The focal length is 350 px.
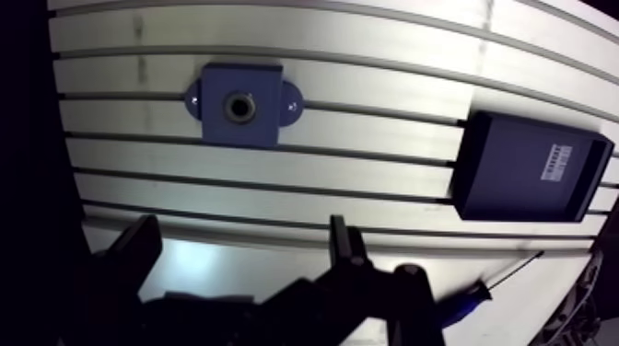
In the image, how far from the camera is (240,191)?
1.308 feet

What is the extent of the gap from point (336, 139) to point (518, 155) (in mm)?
217

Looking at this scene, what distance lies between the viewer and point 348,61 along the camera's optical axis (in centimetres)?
32.5

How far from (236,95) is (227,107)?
0.014 m

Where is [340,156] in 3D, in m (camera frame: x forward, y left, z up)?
(0.374, -0.036, 0.027)

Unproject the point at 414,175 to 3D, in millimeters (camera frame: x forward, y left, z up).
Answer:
(383, -122, 8)

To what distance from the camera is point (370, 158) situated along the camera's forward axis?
37.8cm

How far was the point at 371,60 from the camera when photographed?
324 mm

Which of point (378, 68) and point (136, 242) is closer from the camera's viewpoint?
point (136, 242)

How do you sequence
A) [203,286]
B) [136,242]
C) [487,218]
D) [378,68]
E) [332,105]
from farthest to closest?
[203,286] → [487,218] → [332,105] → [378,68] → [136,242]

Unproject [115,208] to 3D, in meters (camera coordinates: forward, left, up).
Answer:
(0.417, 0.251, -0.034)

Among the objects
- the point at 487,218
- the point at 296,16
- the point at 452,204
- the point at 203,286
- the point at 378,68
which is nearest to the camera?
the point at 296,16

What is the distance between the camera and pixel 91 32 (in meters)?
0.298

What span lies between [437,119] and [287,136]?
160 mm

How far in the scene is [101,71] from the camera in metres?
0.322

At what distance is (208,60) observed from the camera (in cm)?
32.0

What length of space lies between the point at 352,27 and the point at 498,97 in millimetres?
175

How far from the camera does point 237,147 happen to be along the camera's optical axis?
1.216 ft

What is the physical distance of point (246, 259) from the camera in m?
0.435

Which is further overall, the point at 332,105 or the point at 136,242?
the point at 332,105

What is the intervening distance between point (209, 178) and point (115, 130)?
0.411 feet

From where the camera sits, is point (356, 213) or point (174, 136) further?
point (356, 213)

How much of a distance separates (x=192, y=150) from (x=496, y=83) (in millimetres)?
340
